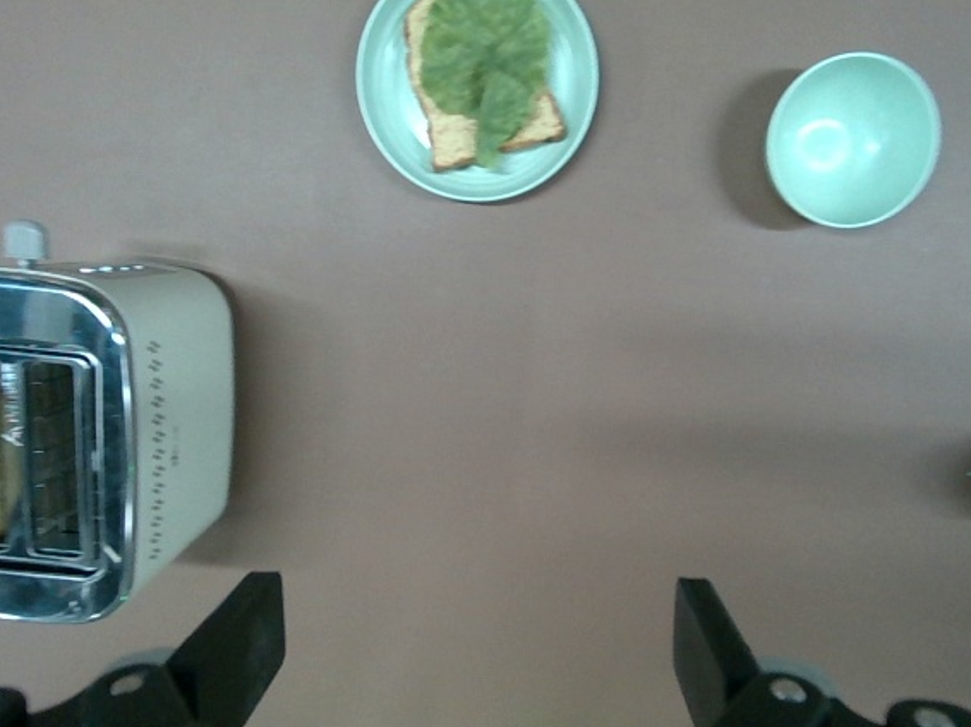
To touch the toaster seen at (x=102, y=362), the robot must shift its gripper 0.268 meters to the left, 0.038 meters up and 0.276 meters forward.
